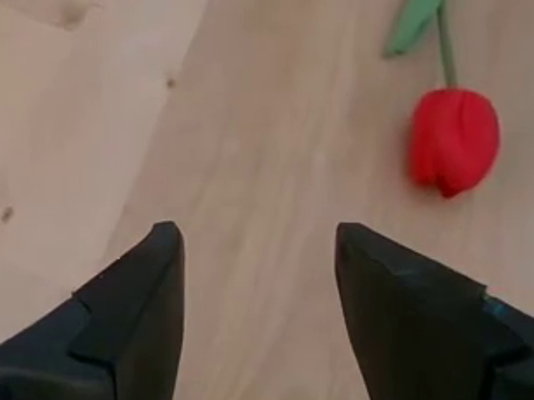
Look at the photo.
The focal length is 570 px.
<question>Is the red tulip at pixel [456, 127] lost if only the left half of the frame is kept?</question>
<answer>Yes.</answer>
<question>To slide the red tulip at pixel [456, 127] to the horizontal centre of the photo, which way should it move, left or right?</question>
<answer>Left.</answer>
